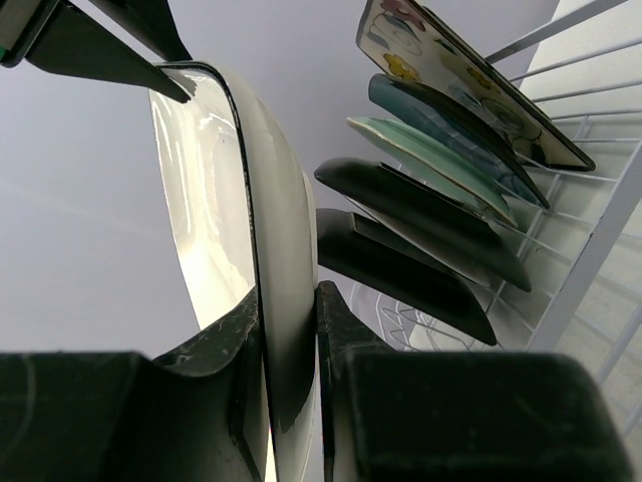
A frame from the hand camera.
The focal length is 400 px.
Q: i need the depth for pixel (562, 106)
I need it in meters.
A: 0.378 meters.
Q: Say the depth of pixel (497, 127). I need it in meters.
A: 0.380 meters.
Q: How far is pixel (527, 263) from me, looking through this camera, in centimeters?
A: 35.5 centimeters.
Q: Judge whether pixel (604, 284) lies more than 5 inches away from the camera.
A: Yep.
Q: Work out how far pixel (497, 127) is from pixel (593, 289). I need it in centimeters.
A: 18.1 centimeters.
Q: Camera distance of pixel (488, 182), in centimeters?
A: 33.0 centimeters.
